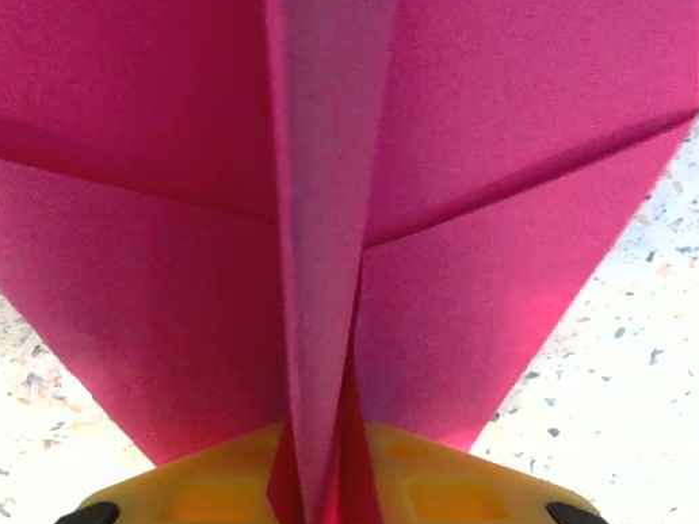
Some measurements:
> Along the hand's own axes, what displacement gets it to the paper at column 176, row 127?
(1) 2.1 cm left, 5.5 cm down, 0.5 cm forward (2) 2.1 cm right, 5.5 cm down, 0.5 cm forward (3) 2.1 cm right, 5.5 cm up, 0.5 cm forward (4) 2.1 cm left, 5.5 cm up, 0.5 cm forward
4
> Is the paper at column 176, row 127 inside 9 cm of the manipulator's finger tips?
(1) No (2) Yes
2
